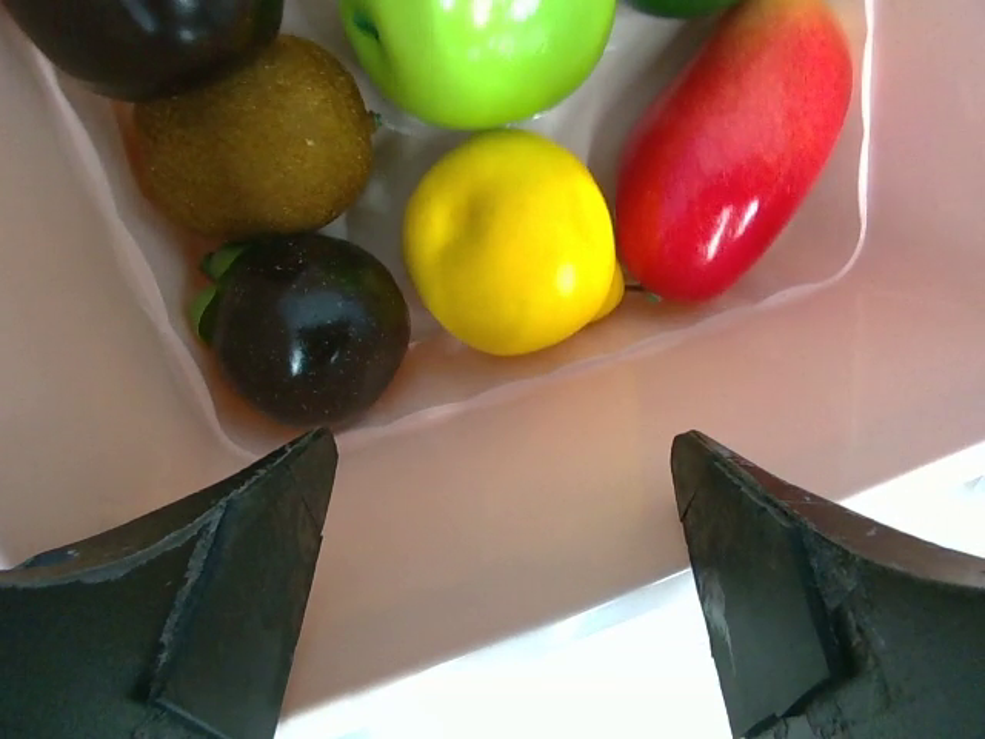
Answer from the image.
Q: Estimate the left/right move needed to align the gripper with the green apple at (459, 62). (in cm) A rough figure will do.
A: 1 cm left
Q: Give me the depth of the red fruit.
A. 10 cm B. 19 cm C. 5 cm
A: B. 19 cm
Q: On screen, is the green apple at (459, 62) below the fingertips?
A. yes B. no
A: B. no
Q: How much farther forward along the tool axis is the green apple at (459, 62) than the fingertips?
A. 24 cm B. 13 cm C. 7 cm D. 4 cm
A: C. 7 cm
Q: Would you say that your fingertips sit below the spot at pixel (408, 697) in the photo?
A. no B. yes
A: A. no
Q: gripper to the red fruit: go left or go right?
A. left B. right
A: B. right
